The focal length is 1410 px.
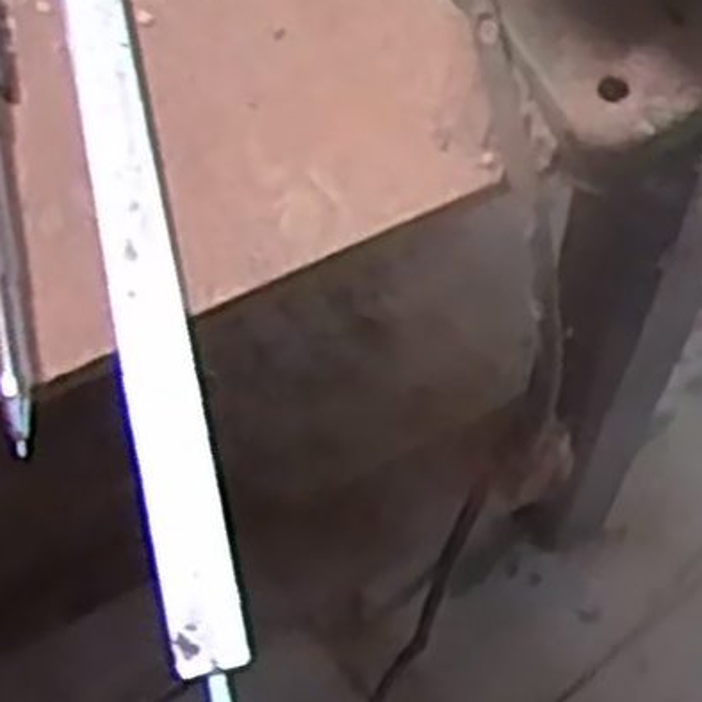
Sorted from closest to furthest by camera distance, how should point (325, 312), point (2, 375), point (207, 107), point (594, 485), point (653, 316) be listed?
point (2, 375) → point (207, 107) → point (653, 316) → point (594, 485) → point (325, 312)

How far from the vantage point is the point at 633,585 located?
3.485ft

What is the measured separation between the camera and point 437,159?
37.3 cm

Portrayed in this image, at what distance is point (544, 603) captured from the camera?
3.437 ft

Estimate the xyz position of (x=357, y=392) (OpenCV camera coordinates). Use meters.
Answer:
(0.005, 0.034, 1.147)

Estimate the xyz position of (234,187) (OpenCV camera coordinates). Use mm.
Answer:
(-31, -43, 373)

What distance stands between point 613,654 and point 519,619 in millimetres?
74

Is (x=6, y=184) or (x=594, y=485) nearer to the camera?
(x=6, y=184)

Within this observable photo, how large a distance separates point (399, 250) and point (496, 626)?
0.302 meters

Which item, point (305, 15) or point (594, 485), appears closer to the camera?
point (305, 15)

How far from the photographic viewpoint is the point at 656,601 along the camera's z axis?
1.057 m

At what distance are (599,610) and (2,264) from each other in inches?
30.51

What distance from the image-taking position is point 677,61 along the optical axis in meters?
0.353

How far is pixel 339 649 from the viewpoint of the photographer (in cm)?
99.9

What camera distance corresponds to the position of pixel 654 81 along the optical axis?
1.157 feet

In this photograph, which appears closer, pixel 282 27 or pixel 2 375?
pixel 2 375

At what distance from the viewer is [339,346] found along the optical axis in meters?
1.116

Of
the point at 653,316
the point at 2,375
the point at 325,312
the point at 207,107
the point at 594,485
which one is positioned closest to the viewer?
the point at 2,375

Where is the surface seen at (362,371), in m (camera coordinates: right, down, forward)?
(0.009, 0.017, 1.142)

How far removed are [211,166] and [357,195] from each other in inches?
1.60

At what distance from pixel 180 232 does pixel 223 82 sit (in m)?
0.046

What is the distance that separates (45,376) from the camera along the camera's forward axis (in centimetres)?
35.0

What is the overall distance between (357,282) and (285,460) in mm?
156
